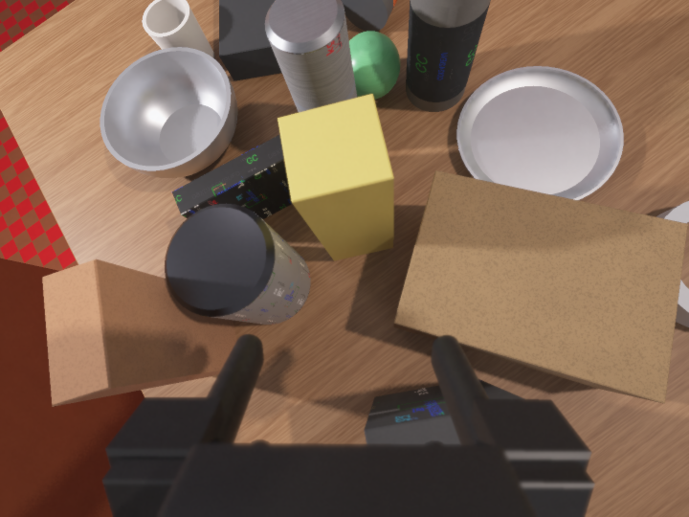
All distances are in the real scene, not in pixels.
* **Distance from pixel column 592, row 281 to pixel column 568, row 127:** 16.9 centimeters
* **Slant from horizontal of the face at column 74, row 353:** 0 deg
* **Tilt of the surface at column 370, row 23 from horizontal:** 90 deg
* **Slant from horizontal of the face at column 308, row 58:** 90 deg
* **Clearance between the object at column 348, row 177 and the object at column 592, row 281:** 1.9 centimeters
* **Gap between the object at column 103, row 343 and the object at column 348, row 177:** 10.4 centimeters
